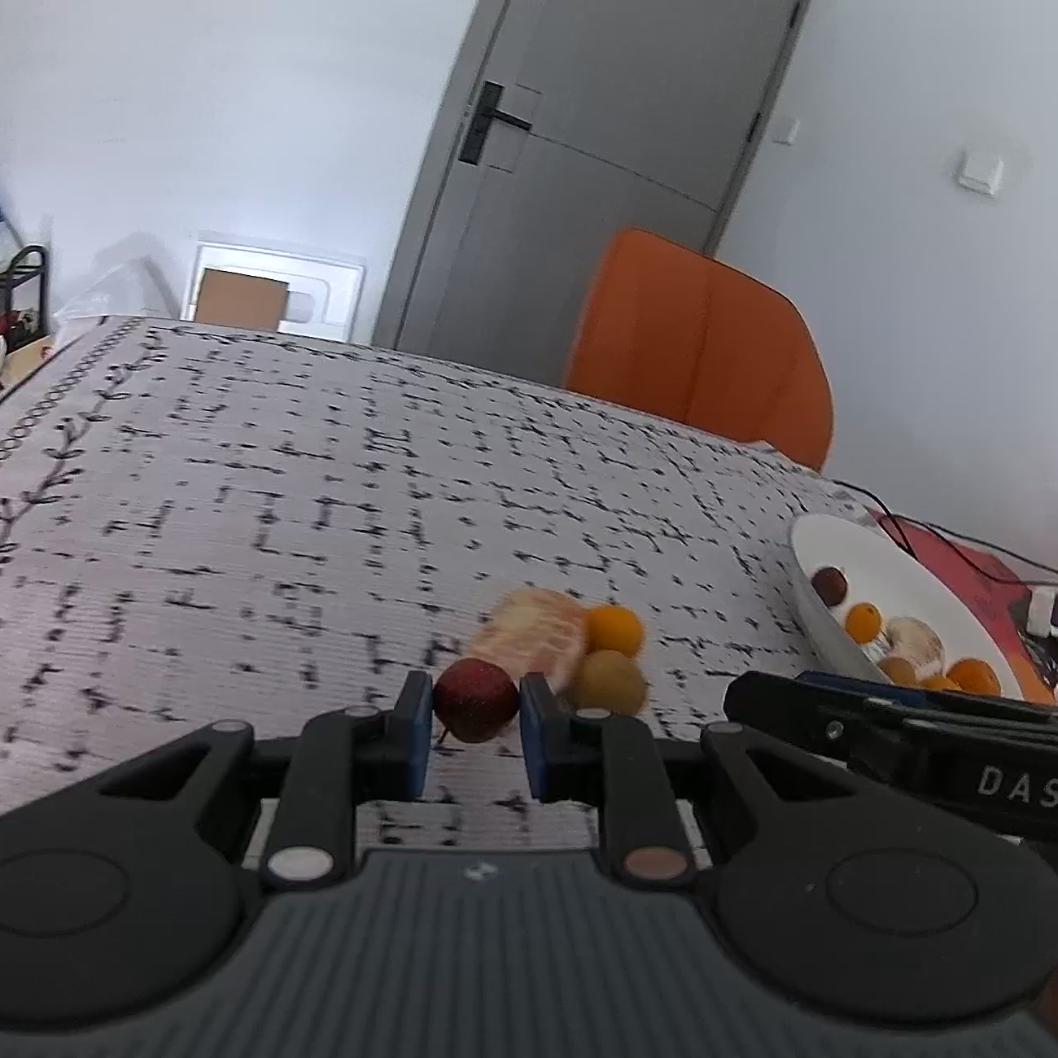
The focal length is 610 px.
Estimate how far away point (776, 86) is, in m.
1.229
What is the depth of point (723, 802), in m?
0.079
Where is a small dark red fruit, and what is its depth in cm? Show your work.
Position in the image: (475, 701)
Endpoints: (443, 726), (506, 672)
Apparent size = sqrt((506 - 443)^2 + (726 - 672)^2) = 83 px
True size: about 1.9 cm
Depth = focal length * true size / apparent size = 610 * 1.9 / 83 = 14.0 cm
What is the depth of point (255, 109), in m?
1.163
